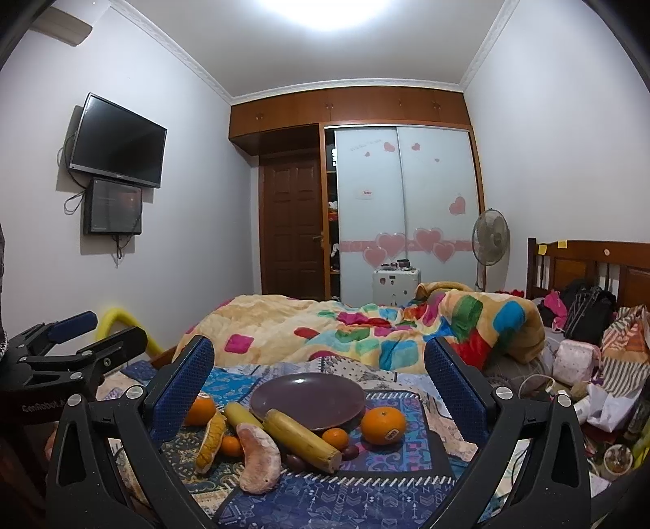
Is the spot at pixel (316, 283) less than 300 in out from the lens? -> Yes.
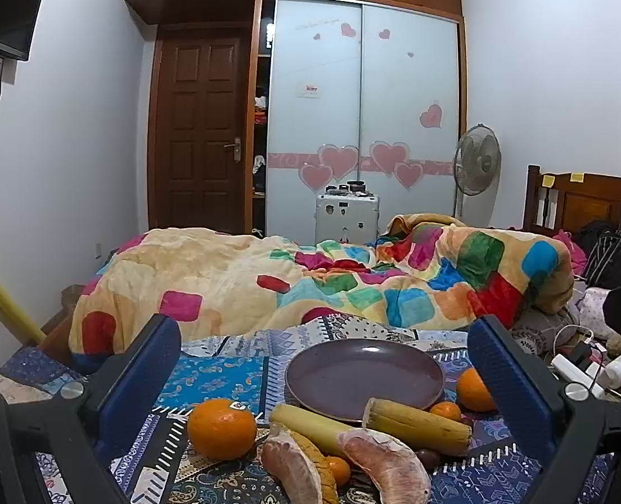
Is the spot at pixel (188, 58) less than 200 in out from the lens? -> Yes.
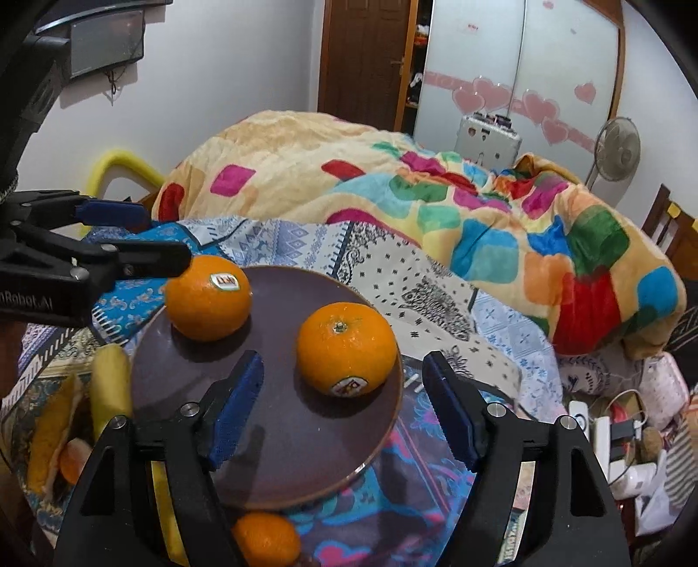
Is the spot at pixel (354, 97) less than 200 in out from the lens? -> Yes.
